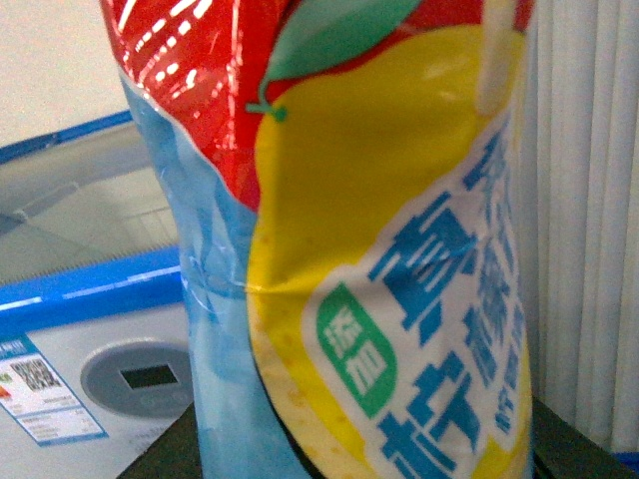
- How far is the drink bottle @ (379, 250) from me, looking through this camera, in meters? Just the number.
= 0.062
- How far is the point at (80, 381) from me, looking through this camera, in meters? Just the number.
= 0.254
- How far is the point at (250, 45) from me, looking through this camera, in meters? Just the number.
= 0.054
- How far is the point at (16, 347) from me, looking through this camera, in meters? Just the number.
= 0.242
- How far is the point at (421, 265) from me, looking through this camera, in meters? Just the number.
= 0.063
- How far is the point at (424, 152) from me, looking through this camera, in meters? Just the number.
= 0.062
